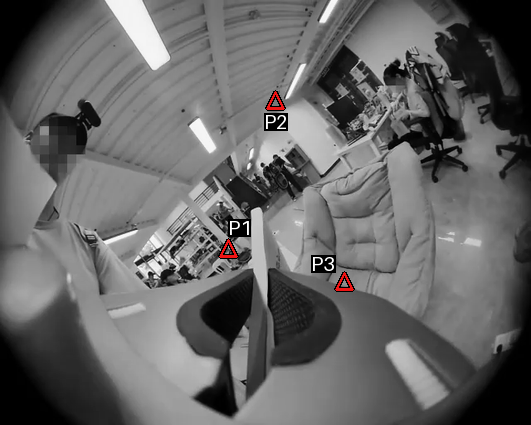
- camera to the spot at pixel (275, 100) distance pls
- ~3.23 metres
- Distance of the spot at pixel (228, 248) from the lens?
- ~3.80 metres
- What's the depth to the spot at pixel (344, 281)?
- ~0.52 metres
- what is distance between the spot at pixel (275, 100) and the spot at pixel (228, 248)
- ~4.92 metres
